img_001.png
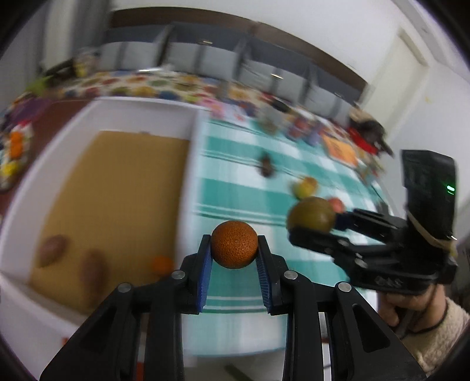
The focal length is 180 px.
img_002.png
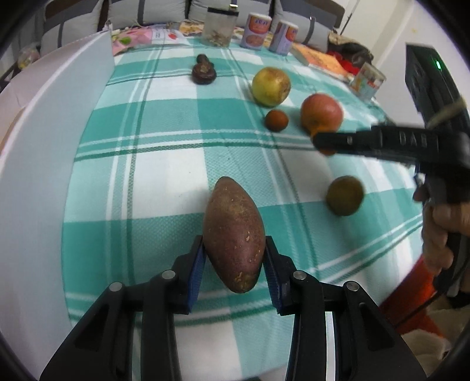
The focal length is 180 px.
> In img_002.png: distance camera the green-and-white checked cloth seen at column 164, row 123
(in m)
0.206
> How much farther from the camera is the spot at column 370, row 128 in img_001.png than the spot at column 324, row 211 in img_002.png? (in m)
1.000
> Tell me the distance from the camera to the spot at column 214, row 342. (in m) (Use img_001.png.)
0.207
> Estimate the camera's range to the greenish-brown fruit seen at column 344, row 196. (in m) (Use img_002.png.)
0.173
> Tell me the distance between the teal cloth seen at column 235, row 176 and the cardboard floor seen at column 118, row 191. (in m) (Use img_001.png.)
0.272
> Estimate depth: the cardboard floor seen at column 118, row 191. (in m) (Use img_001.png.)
0.312
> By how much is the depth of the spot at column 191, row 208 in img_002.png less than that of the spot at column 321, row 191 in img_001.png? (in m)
0.351
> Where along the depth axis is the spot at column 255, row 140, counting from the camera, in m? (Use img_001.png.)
0.574
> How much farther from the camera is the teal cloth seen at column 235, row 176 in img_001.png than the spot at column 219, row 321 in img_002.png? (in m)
0.317
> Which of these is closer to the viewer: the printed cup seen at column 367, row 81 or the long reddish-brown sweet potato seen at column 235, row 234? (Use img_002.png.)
long reddish-brown sweet potato
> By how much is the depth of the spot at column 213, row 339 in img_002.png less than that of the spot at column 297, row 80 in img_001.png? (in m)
1.077
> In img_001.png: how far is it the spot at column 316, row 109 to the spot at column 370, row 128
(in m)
0.540
